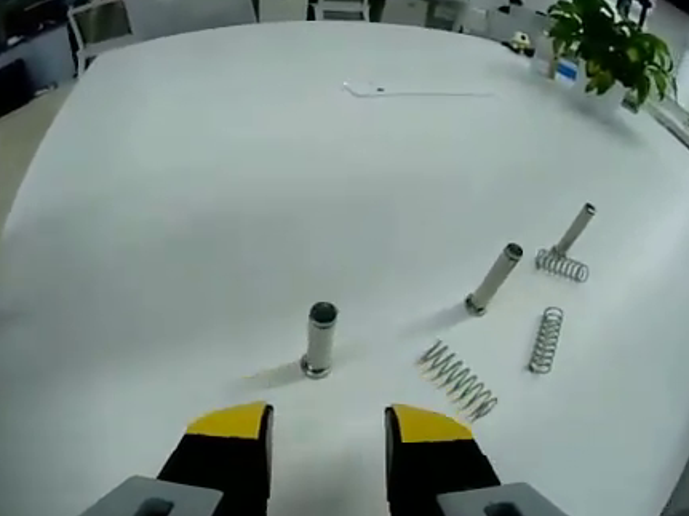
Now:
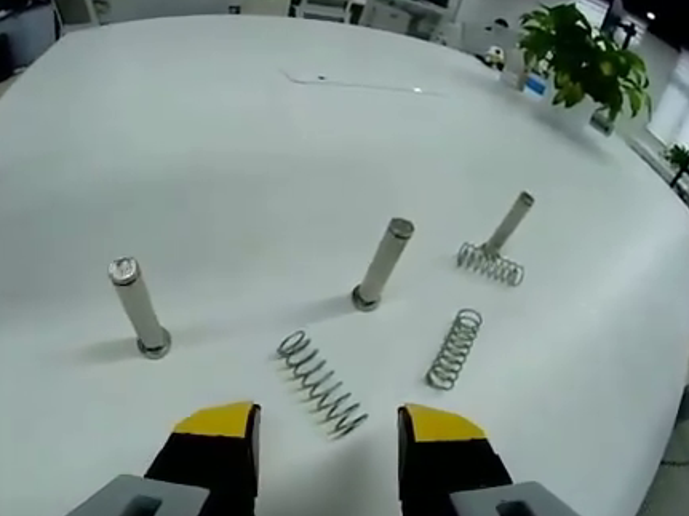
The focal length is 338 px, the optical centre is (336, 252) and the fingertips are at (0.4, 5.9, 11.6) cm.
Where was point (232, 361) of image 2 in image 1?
[386, 371]
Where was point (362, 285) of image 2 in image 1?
[474, 294]
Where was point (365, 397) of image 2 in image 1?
[489, 385]
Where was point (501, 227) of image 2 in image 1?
[567, 234]
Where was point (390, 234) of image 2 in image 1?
[505, 257]
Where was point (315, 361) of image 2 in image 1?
[452, 362]
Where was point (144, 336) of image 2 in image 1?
[317, 362]
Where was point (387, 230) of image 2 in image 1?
[502, 254]
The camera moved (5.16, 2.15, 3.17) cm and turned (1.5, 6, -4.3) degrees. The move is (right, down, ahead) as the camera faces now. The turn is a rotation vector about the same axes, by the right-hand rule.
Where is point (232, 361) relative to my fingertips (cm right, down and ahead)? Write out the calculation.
In image 1: (386, 371)
Lens distortion: too large to triangulate
Depth ~ 14.6 cm
Right of the camera ~ -4.8 cm
Down from the camera ~ 5.1 cm
From the fingertips = (right, down, depth) - fingertips = (-4.8, 5.1, 14.6) - (0.4, 5.9, 11.6) = (-5.2, -0.8, 3.0) cm
Between the fingers? no
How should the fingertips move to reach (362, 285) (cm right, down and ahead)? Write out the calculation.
In image 1: (474, 294)
Lens distortion: too large to triangulate
Depth ~ 17.7 cm
Right of the camera = (x - centre x) * depth / focal length = (362 - 336) * 17.7 / 338 = 1.4 cm
Down from the camera = (y - centre y) * depth / focal length = (285 - 252) * 17.7 / 338 = 1.7 cm
From the fingertips = (right, down, depth) - fingertips = (1.4, 1.7, 17.7) - (0.4, 5.9, 11.6) = (1.0, -4.2, 6.1) cm
Between the fingers? no
